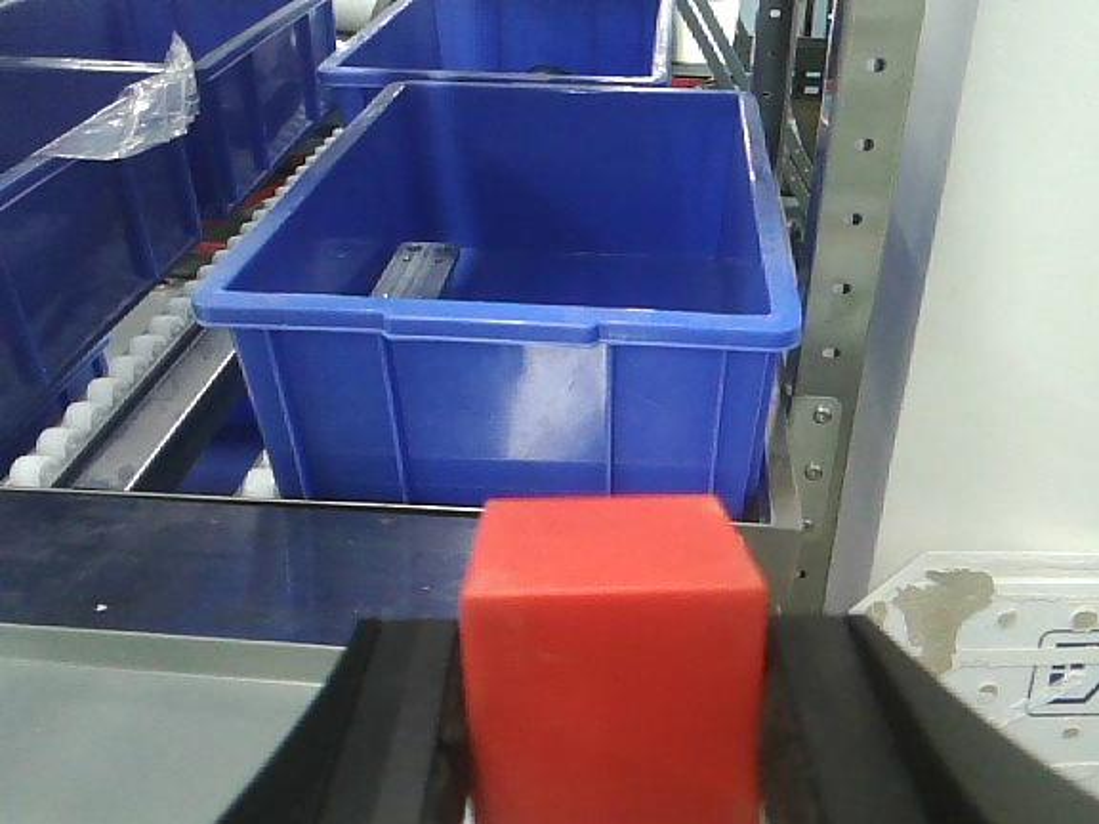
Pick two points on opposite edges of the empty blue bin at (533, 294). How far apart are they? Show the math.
Actual size ≈ 34.4 cm
Opposite edges: (203, 283), (800, 304)
Size in the image = sqrt((800 - 203)^2 + (304 - 283)^2) = 597 px
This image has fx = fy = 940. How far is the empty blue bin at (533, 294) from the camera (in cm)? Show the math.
Distance from the camera = focal length * actual size / size in the image = 940 * 34.4 / 597 = 54.2 cm
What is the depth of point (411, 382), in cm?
56.3
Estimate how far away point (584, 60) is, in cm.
130.7
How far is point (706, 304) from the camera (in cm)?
88.3
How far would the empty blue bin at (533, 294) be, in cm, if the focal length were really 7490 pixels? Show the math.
Distance from the camera = focal length * actual size / size in the image = 7490 * 34.4 / 597 = 431.6 cm
